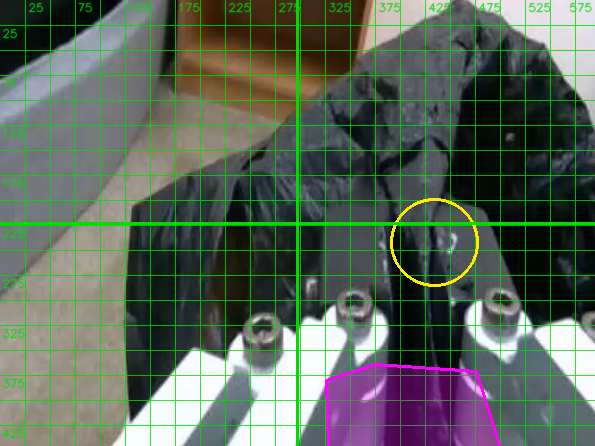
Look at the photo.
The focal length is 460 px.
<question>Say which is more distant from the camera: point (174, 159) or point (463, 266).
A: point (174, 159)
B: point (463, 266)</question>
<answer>A</answer>
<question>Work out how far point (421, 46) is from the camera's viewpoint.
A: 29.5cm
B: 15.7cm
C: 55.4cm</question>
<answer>B</answer>
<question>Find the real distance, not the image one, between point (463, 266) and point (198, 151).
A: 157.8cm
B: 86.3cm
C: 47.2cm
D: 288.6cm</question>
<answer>B</answer>
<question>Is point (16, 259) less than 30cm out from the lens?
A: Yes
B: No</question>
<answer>B</answer>
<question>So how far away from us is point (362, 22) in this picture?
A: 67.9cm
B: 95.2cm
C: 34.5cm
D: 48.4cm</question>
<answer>B</answer>
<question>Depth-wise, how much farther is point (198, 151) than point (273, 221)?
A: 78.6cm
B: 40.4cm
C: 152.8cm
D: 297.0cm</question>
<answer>A</answer>
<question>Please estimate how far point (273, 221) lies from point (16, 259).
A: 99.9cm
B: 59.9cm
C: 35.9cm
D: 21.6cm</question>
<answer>B</answer>
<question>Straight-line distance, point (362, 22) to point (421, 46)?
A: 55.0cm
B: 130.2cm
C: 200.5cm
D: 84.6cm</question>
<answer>D</answer>
